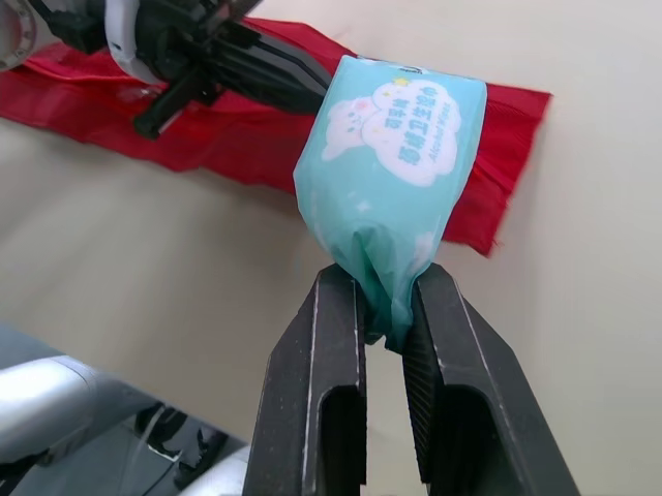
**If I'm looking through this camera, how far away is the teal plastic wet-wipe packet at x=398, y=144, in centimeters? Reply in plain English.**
The distance from the camera to the teal plastic wet-wipe packet at x=398, y=144 is 9.0 cm.

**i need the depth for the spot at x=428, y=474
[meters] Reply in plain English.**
Seen from the camera, the spot at x=428, y=474 lies at a depth of 0.069 m.

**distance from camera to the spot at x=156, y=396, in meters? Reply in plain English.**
The spot at x=156, y=396 lies at roughly 0.206 m from the camera.

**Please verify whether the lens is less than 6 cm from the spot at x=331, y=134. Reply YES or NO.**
NO

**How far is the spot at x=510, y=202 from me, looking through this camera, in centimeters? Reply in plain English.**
The spot at x=510, y=202 is at a depth of 23.4 cm.

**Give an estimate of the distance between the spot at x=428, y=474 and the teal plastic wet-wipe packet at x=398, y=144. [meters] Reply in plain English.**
A straight line from the spot at x=428, y=474 to the teal plastic wet-wipe packet at x=398, y=144 would be 0.066 m long.

